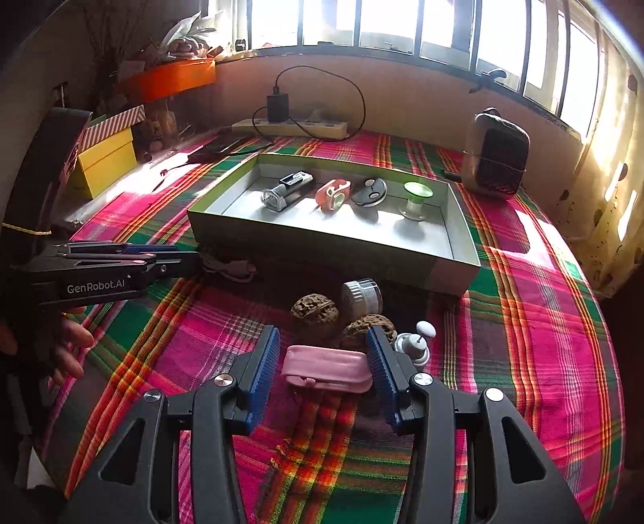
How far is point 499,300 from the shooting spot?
17.9 cm

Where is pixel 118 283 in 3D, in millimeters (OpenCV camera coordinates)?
(-99, 6, 92)

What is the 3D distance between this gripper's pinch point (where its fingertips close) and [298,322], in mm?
20

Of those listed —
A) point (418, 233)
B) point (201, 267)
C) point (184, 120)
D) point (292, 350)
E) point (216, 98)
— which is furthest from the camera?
point (216, 98)

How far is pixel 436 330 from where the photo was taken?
6.32 inches

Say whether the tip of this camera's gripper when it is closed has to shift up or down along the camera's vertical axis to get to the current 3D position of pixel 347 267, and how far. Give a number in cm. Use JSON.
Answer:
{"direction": "up", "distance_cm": 3.9}

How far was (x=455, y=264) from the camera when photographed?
0.523ft

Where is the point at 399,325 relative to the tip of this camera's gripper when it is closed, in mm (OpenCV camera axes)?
(55, 2, 35)

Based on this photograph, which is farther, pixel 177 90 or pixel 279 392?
pixel 177 90

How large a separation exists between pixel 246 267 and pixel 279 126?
41.8 centimetres

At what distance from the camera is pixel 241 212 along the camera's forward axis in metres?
0.250

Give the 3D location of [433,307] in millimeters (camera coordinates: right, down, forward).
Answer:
(87, 28, 174)

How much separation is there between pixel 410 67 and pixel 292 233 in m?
0.533

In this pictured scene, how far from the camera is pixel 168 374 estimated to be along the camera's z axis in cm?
12.8

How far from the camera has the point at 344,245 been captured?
17.4cm

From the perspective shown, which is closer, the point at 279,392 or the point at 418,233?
the point at 279,392

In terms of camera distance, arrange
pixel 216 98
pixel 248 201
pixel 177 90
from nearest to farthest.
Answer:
pixel 248 201 → pixel 177 90 → pixel 216 98

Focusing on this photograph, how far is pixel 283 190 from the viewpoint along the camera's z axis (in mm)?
247

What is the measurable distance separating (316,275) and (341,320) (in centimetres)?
4.9

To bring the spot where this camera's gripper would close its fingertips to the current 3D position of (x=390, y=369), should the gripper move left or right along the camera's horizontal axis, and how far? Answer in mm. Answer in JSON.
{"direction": "right", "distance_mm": 25}

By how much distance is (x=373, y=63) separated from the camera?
0.410 metres

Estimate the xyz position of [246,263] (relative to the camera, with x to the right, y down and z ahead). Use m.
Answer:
(-0.054, -0.005, 0.177)

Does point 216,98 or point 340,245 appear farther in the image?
point 216,98

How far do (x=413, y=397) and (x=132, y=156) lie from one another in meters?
0.611

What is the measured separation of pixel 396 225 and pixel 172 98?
57.1 cm

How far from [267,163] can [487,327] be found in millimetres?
303

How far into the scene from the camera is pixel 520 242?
24.6cm
